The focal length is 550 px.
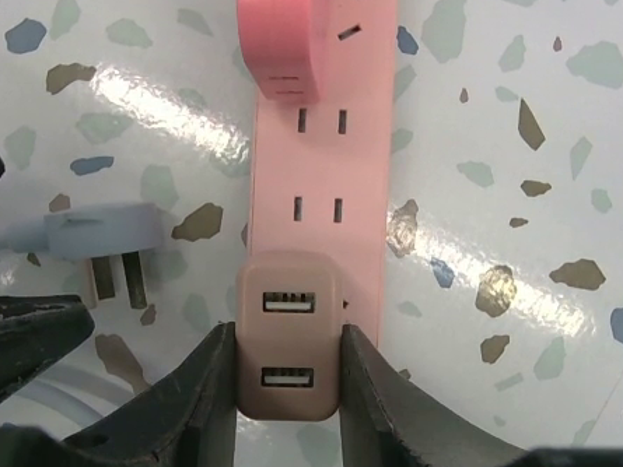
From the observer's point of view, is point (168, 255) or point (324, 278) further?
point (168, 255)

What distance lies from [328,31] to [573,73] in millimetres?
95

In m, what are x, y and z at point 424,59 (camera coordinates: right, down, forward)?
(0.041, -0.063, 0.205)

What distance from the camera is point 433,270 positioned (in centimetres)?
20.2

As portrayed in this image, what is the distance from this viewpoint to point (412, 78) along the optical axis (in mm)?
205

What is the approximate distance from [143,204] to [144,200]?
0.026 meters

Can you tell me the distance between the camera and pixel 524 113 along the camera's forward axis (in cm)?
20.4

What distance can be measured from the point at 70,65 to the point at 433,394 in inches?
7.12

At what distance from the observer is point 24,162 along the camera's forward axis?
0.665ft

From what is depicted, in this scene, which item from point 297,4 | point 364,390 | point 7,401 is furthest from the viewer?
point 7,401

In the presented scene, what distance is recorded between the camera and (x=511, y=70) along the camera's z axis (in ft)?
0.672

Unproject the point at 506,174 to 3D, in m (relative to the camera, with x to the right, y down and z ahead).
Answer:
(0.070, -0.021, 0.204)

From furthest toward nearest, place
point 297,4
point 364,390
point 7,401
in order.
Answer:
point 7,401 → point 297,4 → point 364,390

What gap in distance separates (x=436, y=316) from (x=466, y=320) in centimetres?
1.1

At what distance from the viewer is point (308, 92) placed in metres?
0.154

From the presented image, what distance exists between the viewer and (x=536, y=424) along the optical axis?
0.200 meters

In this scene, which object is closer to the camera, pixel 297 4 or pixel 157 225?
pixel 297 4

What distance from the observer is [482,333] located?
201 mm

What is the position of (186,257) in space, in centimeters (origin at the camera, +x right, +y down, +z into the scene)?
(-4.6, 0.9, 20.2)

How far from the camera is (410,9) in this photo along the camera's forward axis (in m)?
0.206

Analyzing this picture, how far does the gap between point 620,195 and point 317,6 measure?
136 millimetres

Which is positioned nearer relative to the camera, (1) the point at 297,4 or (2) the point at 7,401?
(1) the point at 297,4

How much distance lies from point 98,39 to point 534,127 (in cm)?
16.2
